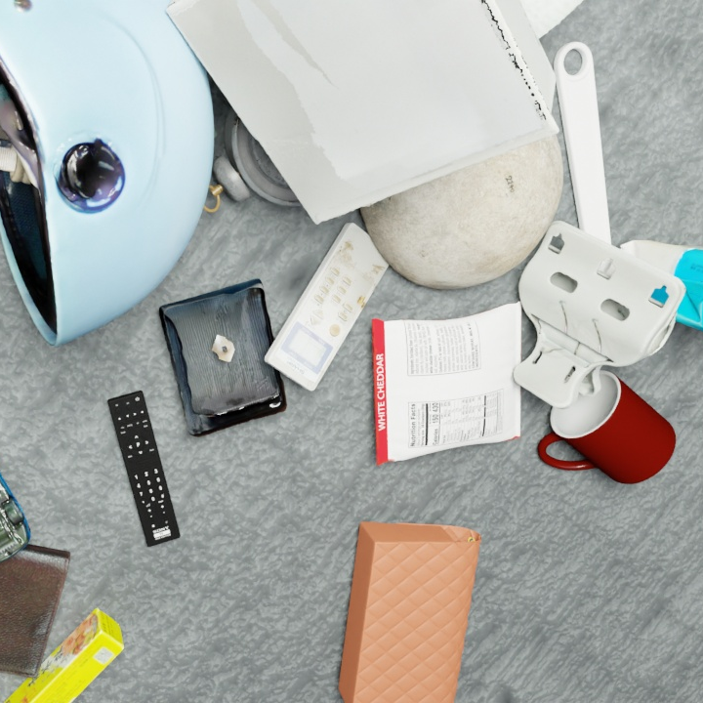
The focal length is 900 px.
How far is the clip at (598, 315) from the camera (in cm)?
76.0
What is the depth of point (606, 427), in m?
0.789
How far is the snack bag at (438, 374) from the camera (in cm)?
78.6
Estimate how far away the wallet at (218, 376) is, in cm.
73.9
